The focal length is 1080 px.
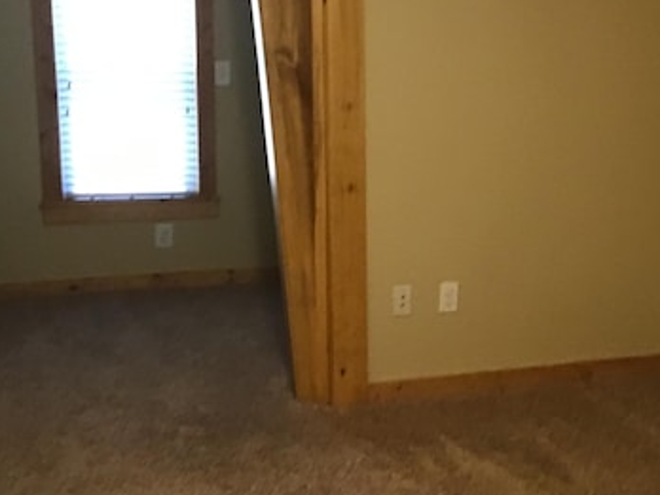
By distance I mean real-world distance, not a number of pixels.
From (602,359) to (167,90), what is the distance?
255 centimetres

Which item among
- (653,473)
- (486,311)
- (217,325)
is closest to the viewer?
(653,473)

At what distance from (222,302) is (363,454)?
1.93 m

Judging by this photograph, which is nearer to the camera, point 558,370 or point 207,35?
point 558,370

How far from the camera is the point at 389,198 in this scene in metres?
3.86

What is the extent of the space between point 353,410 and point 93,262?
2167mm

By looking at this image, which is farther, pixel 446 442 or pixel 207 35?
pixel 207 35

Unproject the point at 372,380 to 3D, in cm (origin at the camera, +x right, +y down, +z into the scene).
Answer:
(16, 49, 400)

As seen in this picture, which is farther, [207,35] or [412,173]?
[207,35]

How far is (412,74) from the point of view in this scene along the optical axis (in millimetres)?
3764

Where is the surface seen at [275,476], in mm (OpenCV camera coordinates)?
(-167, 717, 3429)

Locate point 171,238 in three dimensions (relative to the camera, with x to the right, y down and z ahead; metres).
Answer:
(-0.82, -0.05, 5.65)

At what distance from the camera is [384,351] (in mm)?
3994

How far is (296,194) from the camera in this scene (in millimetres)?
3804

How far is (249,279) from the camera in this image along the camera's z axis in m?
5.76

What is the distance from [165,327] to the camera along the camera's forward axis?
4.97m

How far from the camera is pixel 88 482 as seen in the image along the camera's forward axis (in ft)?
11.2

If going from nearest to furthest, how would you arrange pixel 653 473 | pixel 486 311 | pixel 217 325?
pixel 653 473 → pixel 486 311 → pixel 217 325

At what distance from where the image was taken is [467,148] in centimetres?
388

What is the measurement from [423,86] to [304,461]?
135cm

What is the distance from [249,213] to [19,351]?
152 cm

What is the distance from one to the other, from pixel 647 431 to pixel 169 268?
111 inches

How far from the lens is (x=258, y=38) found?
3748mm
